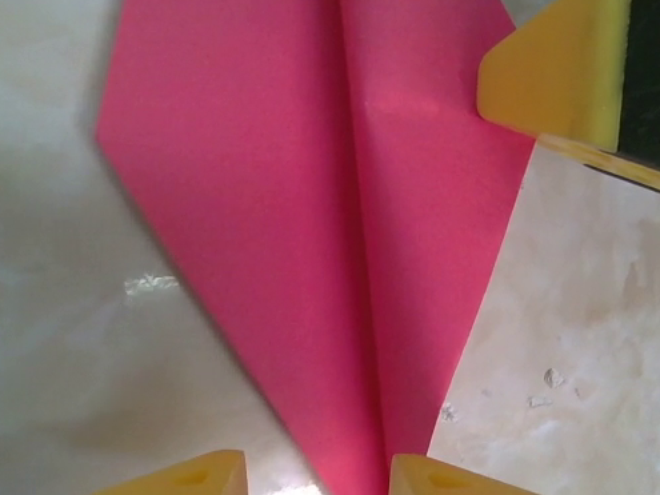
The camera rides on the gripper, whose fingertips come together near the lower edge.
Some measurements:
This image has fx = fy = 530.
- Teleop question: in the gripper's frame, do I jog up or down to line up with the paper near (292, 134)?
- up
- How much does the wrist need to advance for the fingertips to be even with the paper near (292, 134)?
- 7.1 cm
